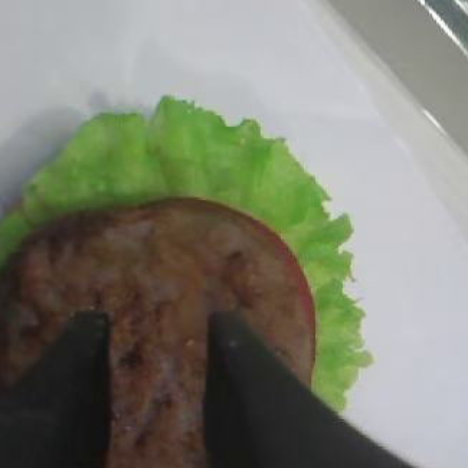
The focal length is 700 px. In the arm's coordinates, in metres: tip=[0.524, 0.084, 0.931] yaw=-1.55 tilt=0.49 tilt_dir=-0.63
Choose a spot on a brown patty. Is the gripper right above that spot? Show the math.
Brown patty: at (154, 330)
Where the gripper would land: (70, 309)
Offset right in the picture ≈ 0.012 m
Offset up in the picture ≈ 0.000 m
Picture right, in the arm's axes = (cos(yaw), sin(yaw)) = (cos(-1.55), sin(-1.55)) = (0.021, -1.000)
Picture up, in the arm's axes = (-sin(yaw), cos(yaw)) = (1.000, 0.021)
Move = offset right × picture right + offset up × picture up = 0.012 × (0.021, -1.000) + 0.000 × (1.000, 0.021) = (0.000, -0.012) m
Target = tip + move = (0.524, 0.084) + (0.000, -0.012) = (0.524, 0.072) m
Length of the move = √(0.000² + (-0.012)²) = 0.012 m
Lined up (within 0.02 m)? 0.012 < 0.02, so yes
